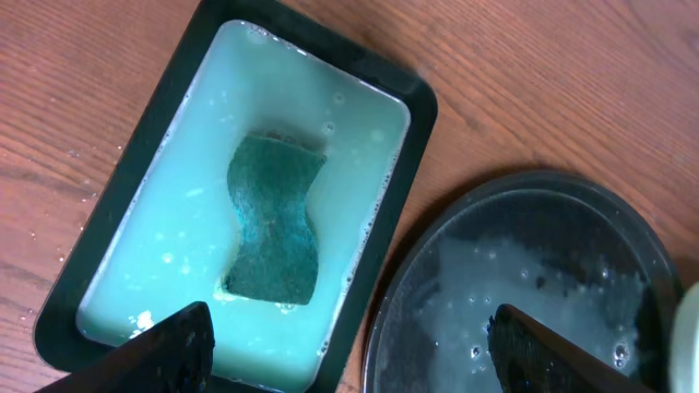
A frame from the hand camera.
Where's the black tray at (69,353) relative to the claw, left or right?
left
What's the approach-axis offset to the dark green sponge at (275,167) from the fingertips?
about 16.3 cm
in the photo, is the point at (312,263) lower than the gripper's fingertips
no
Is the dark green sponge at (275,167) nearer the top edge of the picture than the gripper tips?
yes
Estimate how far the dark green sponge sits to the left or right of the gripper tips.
5.3 cm to the left
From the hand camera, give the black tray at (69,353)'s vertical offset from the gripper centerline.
11.0 cm down
